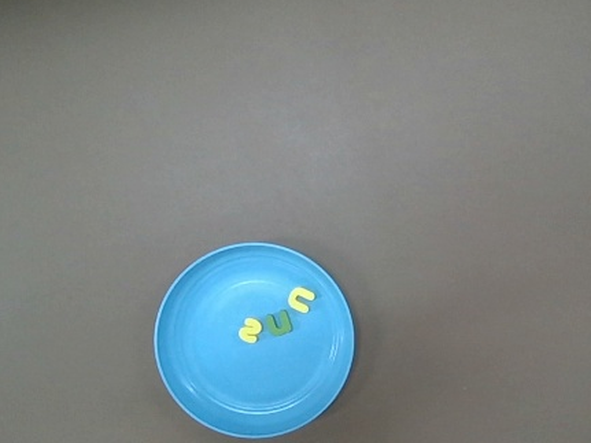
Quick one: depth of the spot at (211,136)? 55.8 centimetres.
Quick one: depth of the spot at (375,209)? 55.0 centimetres.
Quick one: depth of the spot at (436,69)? 54.8 centimetres.
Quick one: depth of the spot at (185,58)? 56.0 centimetres.
